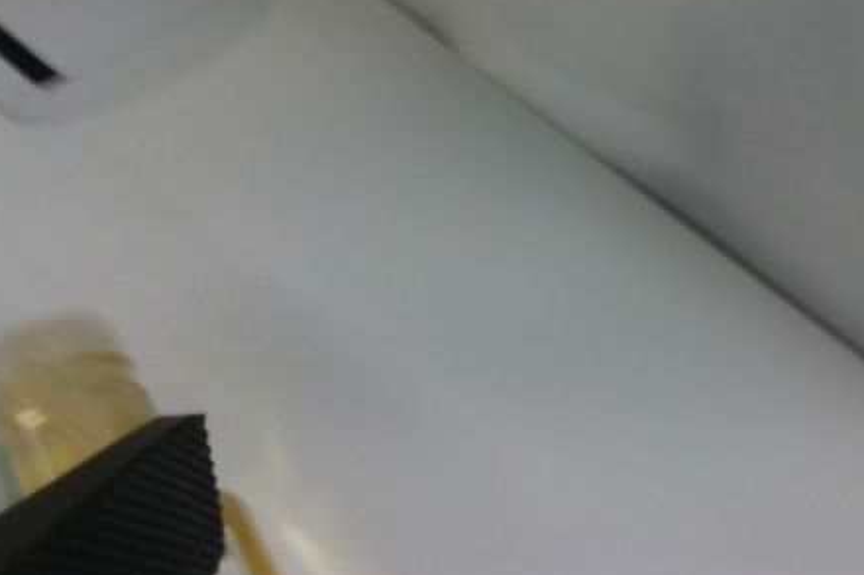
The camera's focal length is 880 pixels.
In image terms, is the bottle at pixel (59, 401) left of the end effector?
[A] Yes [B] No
A
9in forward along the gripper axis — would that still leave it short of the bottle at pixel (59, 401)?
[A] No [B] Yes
A
